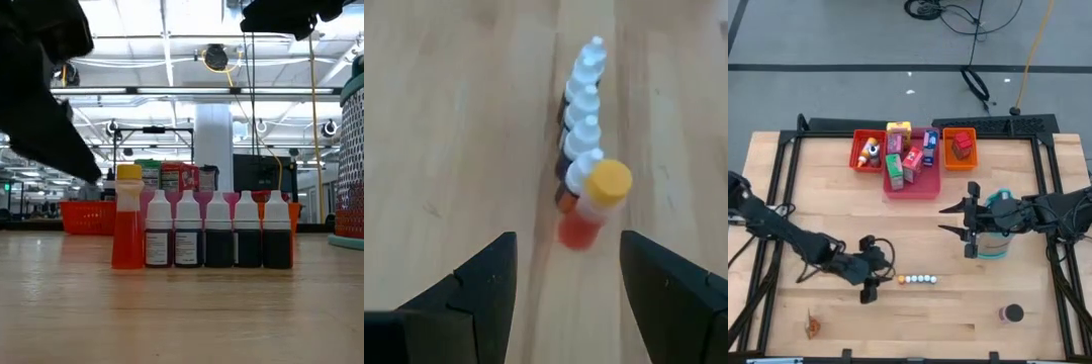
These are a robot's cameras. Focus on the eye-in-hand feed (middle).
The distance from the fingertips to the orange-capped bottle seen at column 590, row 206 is 1.1 inches.
